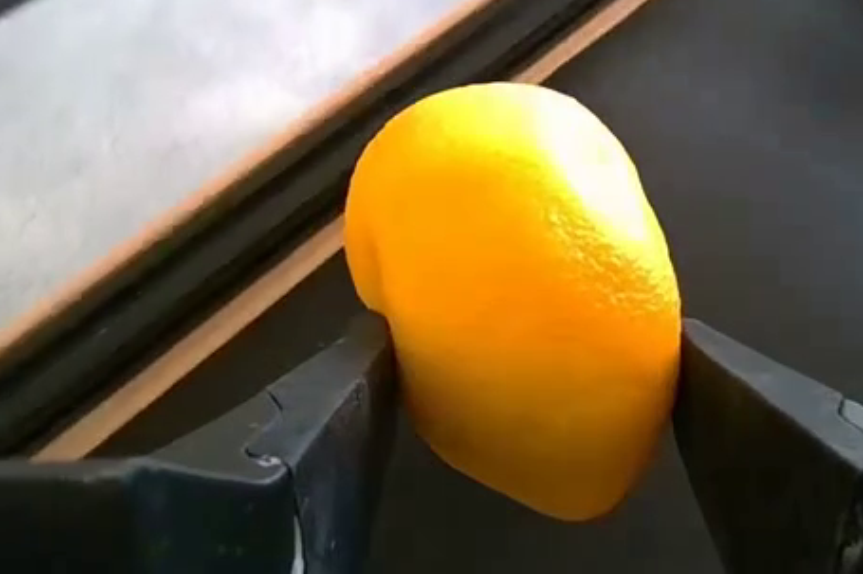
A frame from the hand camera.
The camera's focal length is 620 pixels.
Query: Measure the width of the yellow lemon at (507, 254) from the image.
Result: 4.6 centimeters.
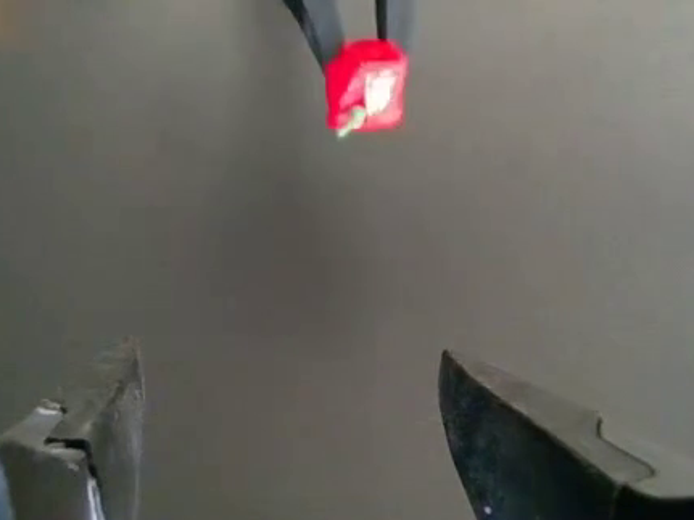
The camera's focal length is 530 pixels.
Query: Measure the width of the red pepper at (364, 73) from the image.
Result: 3.1 centimeters.
